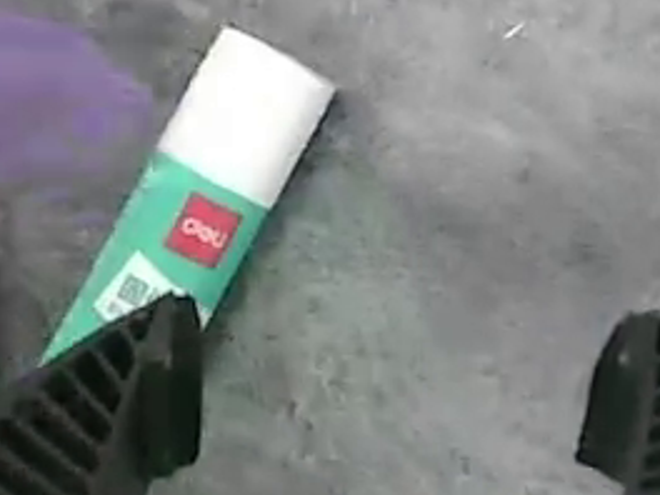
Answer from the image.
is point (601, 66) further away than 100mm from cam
Yes.

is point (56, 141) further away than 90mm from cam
Yes.

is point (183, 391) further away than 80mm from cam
Yes.

